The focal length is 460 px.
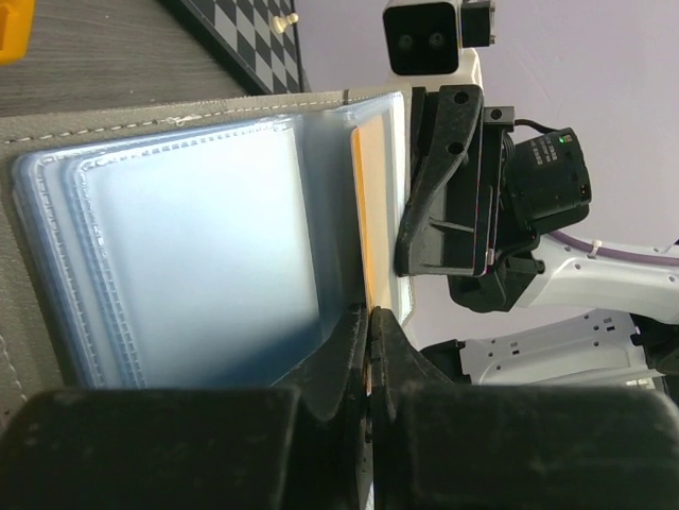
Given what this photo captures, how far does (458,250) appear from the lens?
0.776 feet

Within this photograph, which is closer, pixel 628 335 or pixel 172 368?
pixel 172 368

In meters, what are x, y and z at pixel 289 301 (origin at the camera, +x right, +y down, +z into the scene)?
(-0.013, 0.012, 0.122)

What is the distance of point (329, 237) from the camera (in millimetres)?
131

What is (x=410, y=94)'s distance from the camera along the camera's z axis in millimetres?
233

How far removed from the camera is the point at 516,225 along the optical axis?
0.336 m

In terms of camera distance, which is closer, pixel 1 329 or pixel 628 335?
pixel 1 329

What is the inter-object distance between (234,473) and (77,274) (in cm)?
6.7

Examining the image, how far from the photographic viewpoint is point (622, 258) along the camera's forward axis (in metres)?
0.386

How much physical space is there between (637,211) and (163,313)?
81.4cm

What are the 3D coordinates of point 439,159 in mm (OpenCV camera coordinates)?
(48, -45, 216)

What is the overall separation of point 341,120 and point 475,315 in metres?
0.799

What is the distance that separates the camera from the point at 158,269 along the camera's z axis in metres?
0.094

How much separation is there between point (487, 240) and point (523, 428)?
0.222 m

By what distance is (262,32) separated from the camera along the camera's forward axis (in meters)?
0.566

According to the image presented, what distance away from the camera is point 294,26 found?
26.87 inches

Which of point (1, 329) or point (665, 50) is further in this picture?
point (665, 50)

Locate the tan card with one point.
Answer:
(370,202)

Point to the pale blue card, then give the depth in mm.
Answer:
(201, 266), 101 mm
